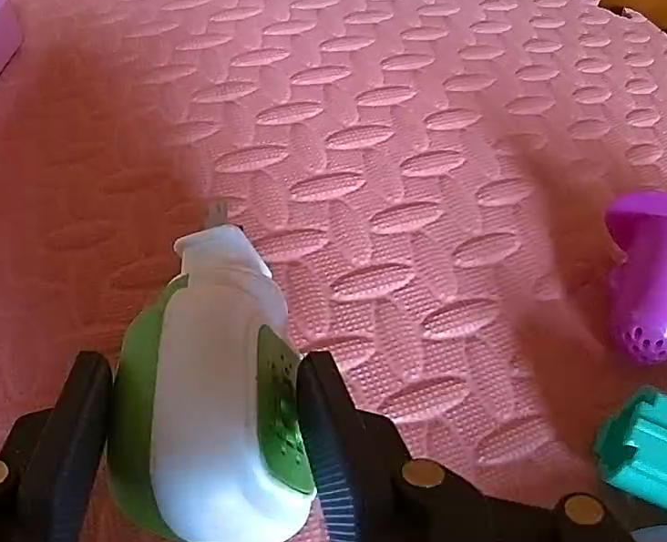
- Please tell me the depth of the pink foam mat @ x=397, y=90 as seen from the camera.
- 9.6in
- What's the camera depth reading for the spot at x=347, y=214?
- 7.9in
- Camera-to-spot at x=178, y=524 range?
- 3.9in
- Find the depth of the spot at x=351, y=425.
- 3.7in
